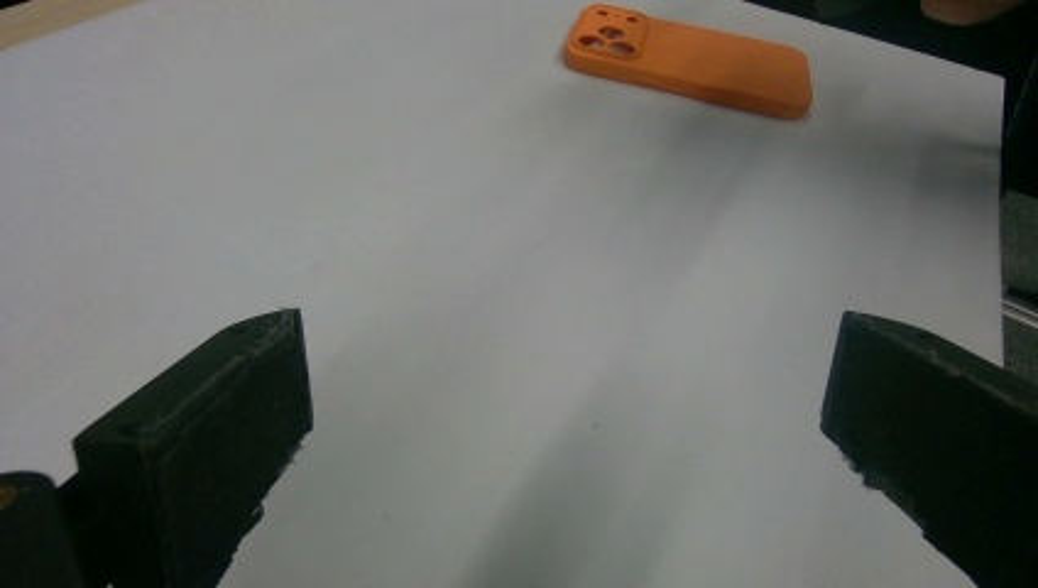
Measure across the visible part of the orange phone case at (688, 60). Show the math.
Actual size ≈ 15.4 cm
Edges: (568, 33), (812, 89)
Apparent size = √((812 - 568)² + (89 - 33)²) = 250 px
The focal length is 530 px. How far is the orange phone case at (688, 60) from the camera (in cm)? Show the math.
Depth = focal length × actual size / apparent size = 530 × 15.4 / 250 = 32.6 cm
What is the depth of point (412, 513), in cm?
16.2
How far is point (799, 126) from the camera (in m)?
0.316
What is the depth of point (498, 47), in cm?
33.8
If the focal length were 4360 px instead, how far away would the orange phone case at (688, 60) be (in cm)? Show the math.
Depth = focal length × actual size / apparent size = 4360 × 15.4 / 250 = 268.6 cm
